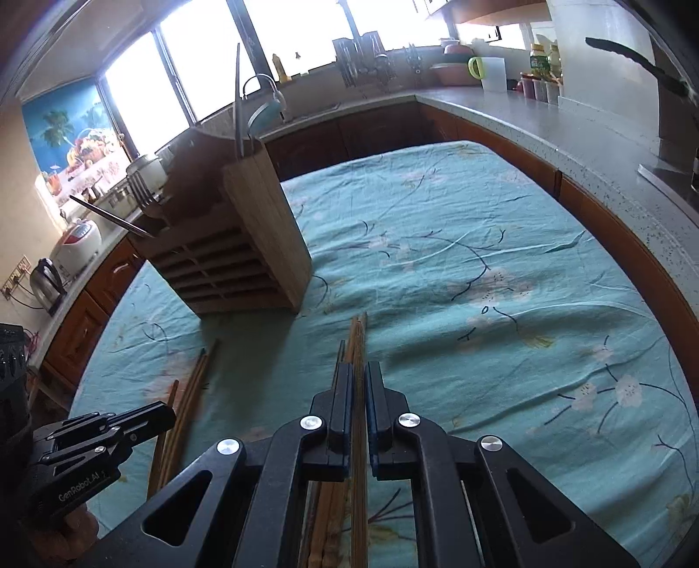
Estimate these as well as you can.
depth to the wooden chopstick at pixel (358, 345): 19.5 centimetres
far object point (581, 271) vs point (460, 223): Point (460, 223)
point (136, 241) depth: 19.6 centimetres
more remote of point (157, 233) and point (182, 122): Point (182, 122)
